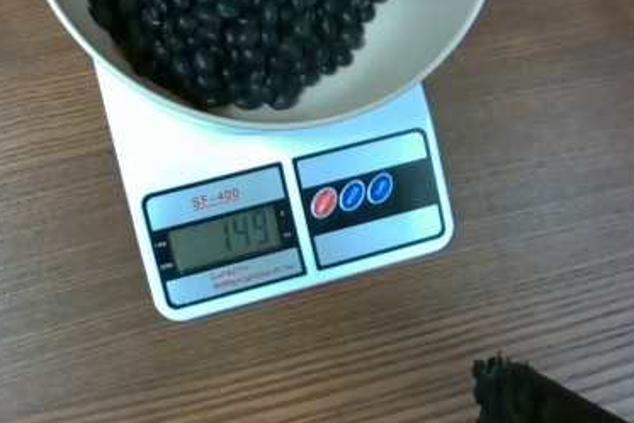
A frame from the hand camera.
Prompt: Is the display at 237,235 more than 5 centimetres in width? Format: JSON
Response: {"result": false}

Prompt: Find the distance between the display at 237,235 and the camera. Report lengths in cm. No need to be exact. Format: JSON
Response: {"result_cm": 26}

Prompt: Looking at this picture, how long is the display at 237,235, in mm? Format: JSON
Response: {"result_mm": 50}

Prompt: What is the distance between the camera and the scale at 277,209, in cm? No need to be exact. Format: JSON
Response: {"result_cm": 26}

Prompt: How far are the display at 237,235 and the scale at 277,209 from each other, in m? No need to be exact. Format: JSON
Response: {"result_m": 0.02}

